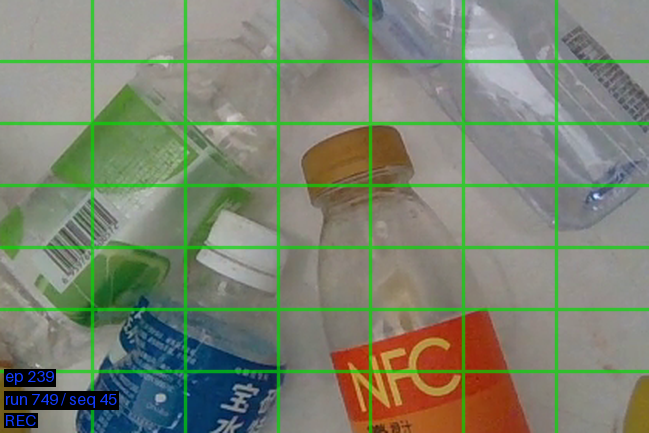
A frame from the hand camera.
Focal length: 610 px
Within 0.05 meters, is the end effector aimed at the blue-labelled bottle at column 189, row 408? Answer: no
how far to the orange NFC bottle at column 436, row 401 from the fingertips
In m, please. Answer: 0.102
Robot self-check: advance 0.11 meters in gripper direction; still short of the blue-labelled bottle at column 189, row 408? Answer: no
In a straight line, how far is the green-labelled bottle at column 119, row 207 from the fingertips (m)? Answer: 0.134
